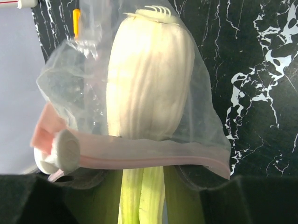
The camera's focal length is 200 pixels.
Q1. How far is it from the fingertips to the celery-like stalk at (148,84) (cm)? Just the number.
A1. 5

